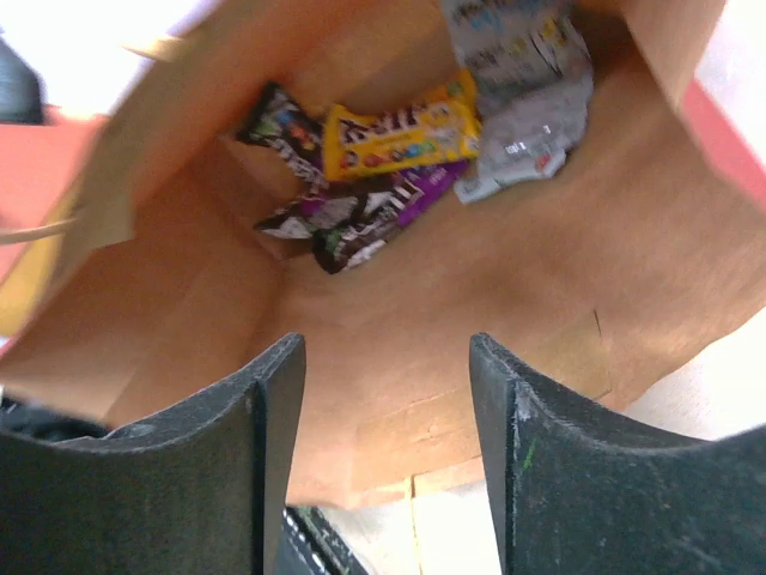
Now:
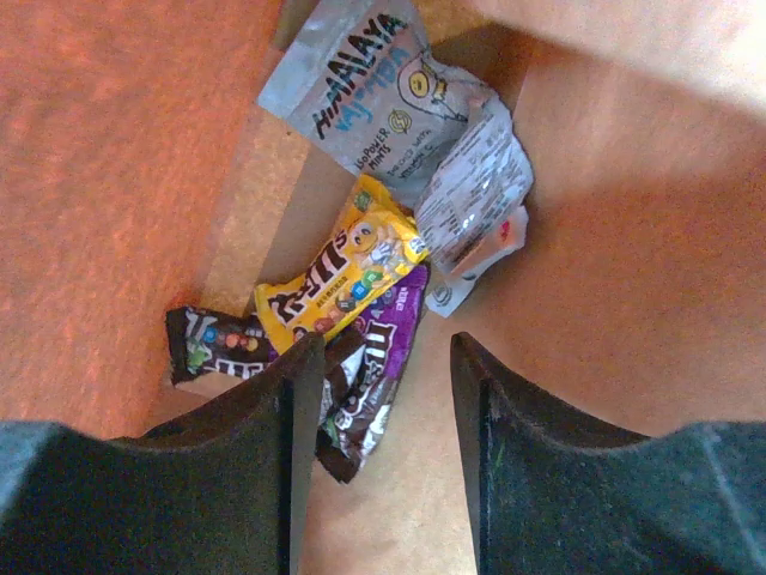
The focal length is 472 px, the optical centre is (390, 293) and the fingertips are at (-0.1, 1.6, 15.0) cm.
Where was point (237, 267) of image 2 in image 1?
[330, 80]
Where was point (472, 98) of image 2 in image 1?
[575, 63]
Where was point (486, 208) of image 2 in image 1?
[536, 143]
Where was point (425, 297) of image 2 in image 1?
[455, 183]
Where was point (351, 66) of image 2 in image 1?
out of view
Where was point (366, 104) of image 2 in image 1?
[502, 19]
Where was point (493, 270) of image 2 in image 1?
[520, 185]
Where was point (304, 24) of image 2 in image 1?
out of view
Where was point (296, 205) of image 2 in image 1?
[403, 61]
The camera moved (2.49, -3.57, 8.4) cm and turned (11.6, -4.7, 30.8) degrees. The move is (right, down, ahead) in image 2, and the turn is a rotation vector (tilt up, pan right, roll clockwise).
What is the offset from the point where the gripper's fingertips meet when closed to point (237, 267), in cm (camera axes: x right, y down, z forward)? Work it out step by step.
Match in image 1: (330, 80)
Lens distortion: small
With the camera's turn undone = (330, 80) rotated by (-11.6, 4.7, -30.8) degrees = (301, 230)
Disparity in x = 301 − 237 = 64 px
Pixels from centre = 301 − 390 = -89 px
Depth = (focal length × move right − pixels from centre × move ahead) ÷ disparity = (472 × 2.49 − (-89) × 8.4) ÷ 64 = (1175.28 − (-747.6)) ÷ 64 = 1922.88 ÷ 64 = 30.0 cm
Right of the camera = (x − centre x) × depth ÷ focal length = (237 − 390) × 30.0 ÷ 472 = -9.7 cm
Down from the camera = (y − centre y) × depth ÷ focal length = (267 − 293) × 30.0 ÷ 472 = -1.7 cm
Offset = (right, down, depth) − fingertips = (-9.7, -1.7, 30.0) − (-0.1, 1.6, 15.0) = (-9.6, -3.3, 15.0) cm
Between the fingers? no
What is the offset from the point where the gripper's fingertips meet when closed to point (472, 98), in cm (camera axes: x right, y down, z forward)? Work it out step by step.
Match in image 1: (575, 63)
Lens distortion: small
With the camera's turn undone = (575, 63) rotated by (-11.6, 4.7, -30.8) degrees = (488, 98)
Disparity in x = 488 − 472 = 16 px
Pixels from centre = 488 − 390 = 98 px
Depth = (focal length × move right − pixels from centre × move ahead) ÷ disparity = (472 × 2.49 − 98 × 8.4) ÷ 16 = (1175.28 − 823.2) ÷ 16 = 352.08 ÷ 16 = 22.0 cm
Right of the camera = (x − centre x) × depth ÷ focal length = (472 − 390) × 22.0 ÷ 472 = 3.8 cm
Down from the camera = (y − centre y) × depth ÷ focal length = (98 − 293) × 22.0 ÷ 472 = -9.1 cm
Offset = (right, down, depth) − fingertips = (3.8, -9.1, 22.0) − (-0.1, 1.6, 15.0) = (3.9, -10.7, 7.0) cm
Between the fingers? no
